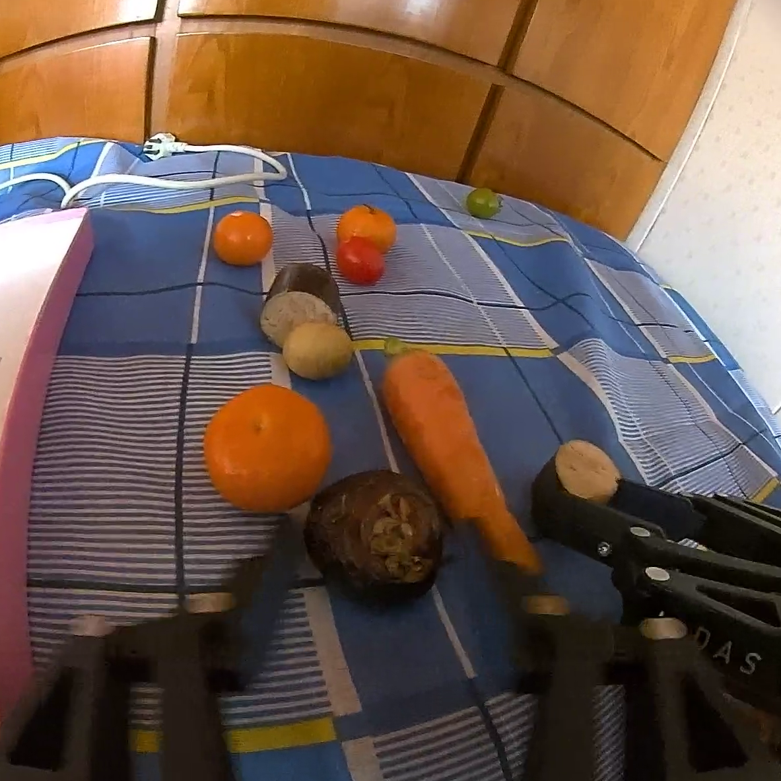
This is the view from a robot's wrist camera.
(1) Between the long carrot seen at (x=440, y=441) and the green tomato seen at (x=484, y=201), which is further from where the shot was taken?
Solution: The green tomato.
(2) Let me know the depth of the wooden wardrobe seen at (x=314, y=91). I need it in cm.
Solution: About 32.9 cm.
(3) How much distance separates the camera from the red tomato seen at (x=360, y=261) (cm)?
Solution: About 22.5 cm.
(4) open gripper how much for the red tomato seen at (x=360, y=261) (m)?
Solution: About 0.029 m.
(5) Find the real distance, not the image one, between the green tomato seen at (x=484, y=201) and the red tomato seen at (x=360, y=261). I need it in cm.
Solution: About 21.4 cm.
